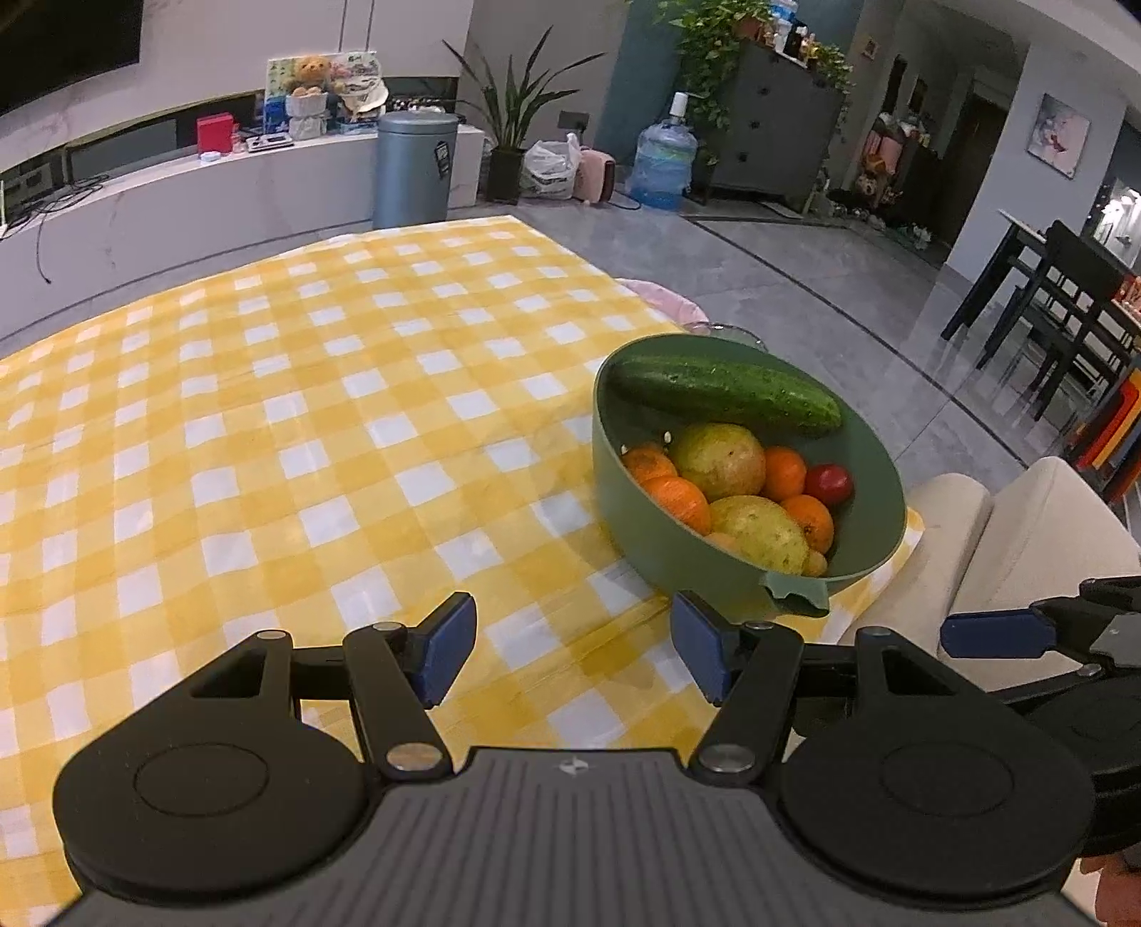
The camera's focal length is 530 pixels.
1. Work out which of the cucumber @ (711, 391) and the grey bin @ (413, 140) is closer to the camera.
the cucumber
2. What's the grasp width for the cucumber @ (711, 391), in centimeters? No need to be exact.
4 cm
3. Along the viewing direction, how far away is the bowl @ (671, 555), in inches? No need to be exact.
9 in
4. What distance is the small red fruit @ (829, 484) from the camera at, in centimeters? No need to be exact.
33 cm
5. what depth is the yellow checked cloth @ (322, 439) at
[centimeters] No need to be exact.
32 cm
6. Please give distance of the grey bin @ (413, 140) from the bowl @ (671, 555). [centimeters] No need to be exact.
152 cm
